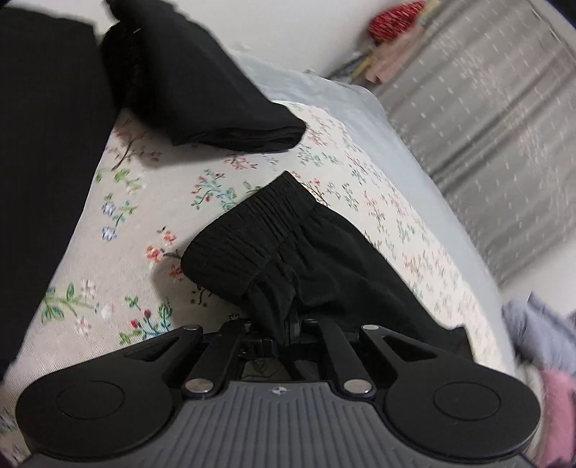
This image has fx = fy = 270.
- Give the depth of pixel [228, 207] relative to the camera. (in cm)
- About 19 cm.
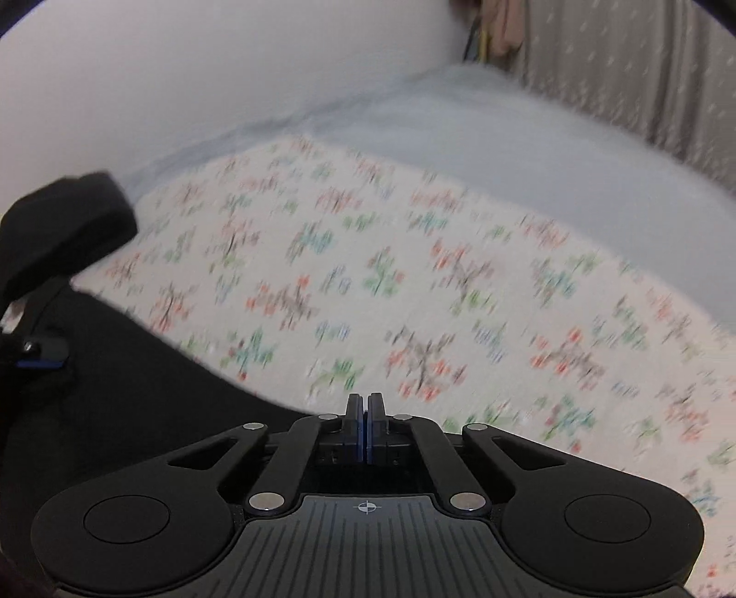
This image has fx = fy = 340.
- Give the depth of pixel [577, 269] relative to the camera. (in cm)
- About 33 cm.
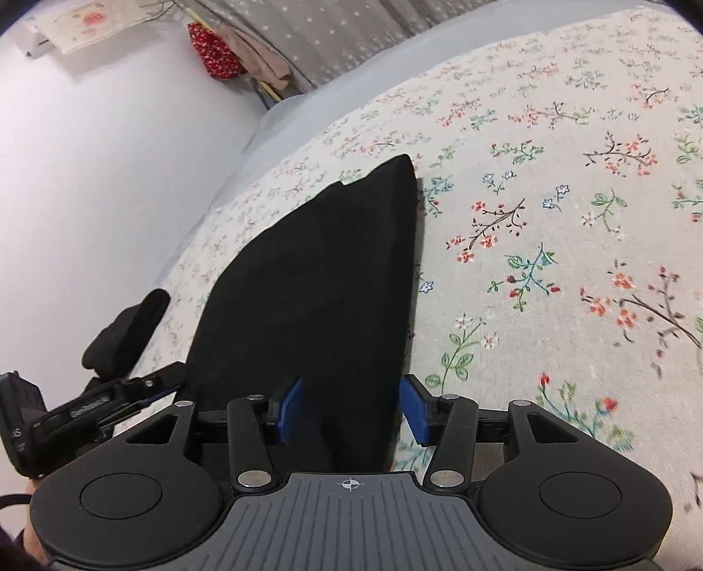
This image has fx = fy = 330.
- Give the depth of pixel [176, 81] relative to the camera. (in cm)
- About 151 cm.
